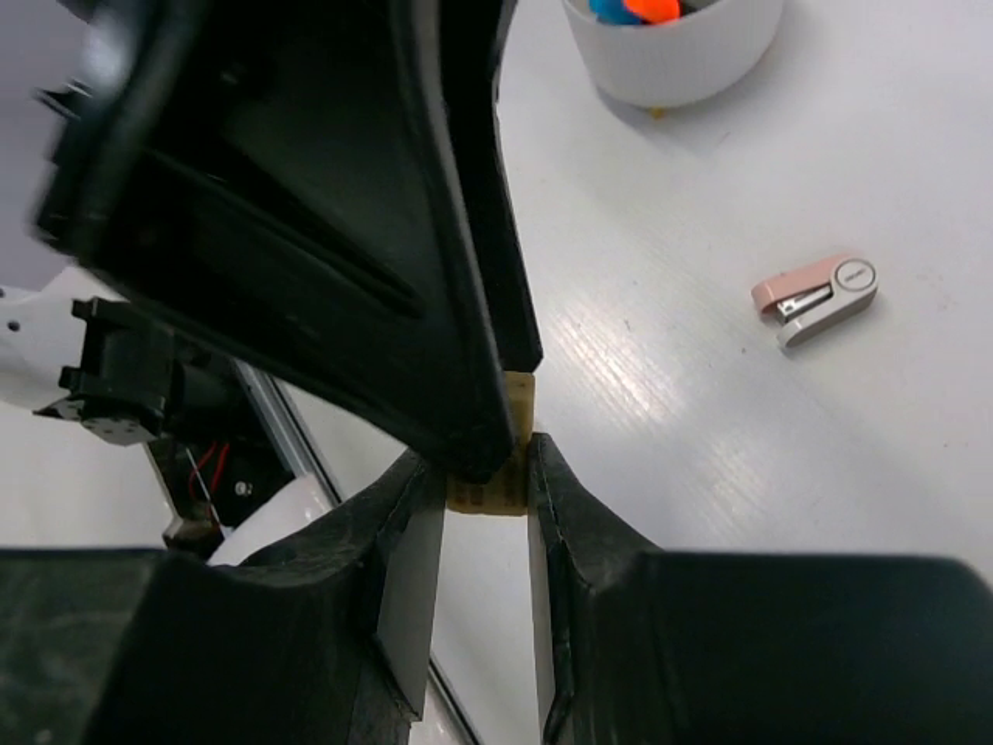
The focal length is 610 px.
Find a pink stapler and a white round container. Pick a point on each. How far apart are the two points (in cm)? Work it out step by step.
Pink stapler: pixel (812, 298), depth ≈ 36.1 cm
White round container: pixel (667, 65), depth ≈ 39.7 cm
Offset in the image plane ≈ 17.5 cm
Depth offset = 39.7 - 36.1 = 3.6 cm
Total distance = √(offset in the image plane² + depth offset²) = √(17.5² + 3.6²) = 17.9 cm
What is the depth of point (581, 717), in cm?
6.3
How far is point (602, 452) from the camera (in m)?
0.40
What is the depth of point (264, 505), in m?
0.47
